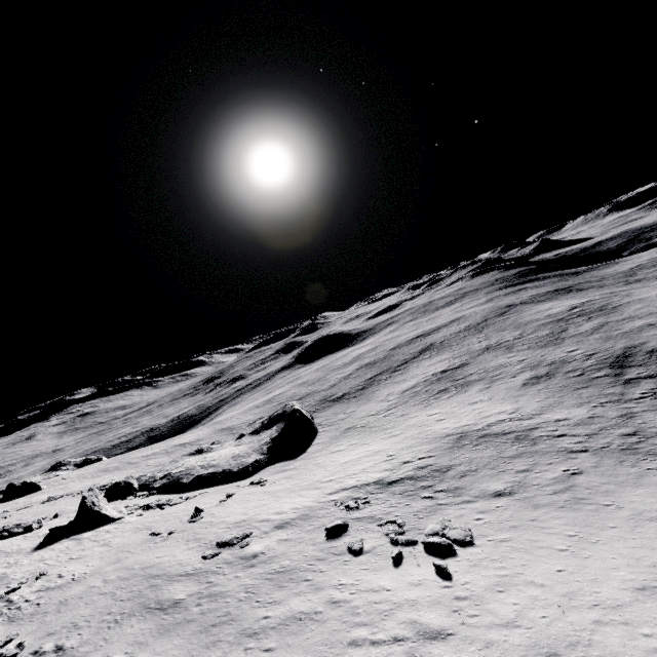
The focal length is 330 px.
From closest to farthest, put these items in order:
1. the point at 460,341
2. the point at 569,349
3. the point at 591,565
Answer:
the point at 591,565 < the point at 569,349 < the point at 460,341

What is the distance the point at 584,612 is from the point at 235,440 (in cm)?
5130

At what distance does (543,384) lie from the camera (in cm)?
3438

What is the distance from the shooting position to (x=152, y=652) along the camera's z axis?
38.2 ft

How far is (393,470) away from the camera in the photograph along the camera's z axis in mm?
25094

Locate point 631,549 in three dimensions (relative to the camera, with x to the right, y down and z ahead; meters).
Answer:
(11.25, 8.20, 12.18)

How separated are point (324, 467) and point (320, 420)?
1108 inches

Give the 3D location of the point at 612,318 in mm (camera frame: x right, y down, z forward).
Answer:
(39423, -1354, 45625)

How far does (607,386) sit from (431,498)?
866 inches

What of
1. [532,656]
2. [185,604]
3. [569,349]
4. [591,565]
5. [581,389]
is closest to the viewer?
[532,656]

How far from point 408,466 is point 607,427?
1389 cm

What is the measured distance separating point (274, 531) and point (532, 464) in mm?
16252

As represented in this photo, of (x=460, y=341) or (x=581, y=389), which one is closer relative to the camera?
(x=581, y=389)

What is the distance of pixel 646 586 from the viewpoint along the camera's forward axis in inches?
409

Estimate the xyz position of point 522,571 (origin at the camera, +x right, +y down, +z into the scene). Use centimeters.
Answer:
(713, 894, 1210)

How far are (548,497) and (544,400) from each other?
16182mm

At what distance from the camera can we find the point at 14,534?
26.5 metres

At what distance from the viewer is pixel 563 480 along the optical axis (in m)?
17.9

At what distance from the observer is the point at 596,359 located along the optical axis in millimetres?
35656

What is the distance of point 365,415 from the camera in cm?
5091

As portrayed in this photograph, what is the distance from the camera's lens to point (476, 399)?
36969mm

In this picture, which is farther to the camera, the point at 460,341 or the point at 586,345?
the point at 460,341

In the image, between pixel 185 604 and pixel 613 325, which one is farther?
pixel 613 325
